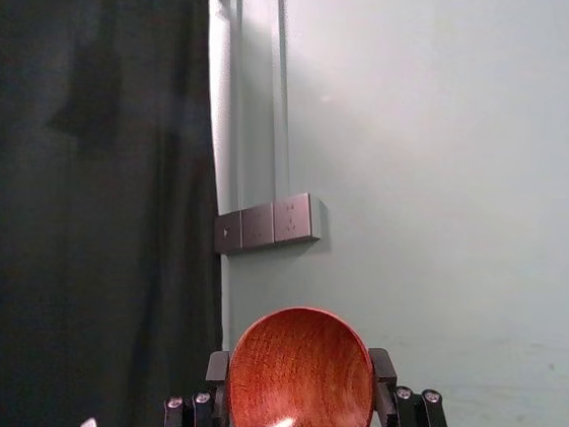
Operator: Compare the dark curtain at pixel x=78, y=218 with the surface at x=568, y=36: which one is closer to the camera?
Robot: surface at x=568, y=36
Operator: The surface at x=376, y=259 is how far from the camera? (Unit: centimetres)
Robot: 70.2
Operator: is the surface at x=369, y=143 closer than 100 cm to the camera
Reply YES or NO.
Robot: YES
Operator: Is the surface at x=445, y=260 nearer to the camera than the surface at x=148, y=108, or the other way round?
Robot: surface at x=445, y=260
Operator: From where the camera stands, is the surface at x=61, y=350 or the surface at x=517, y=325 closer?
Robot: surface at x=517, y=325
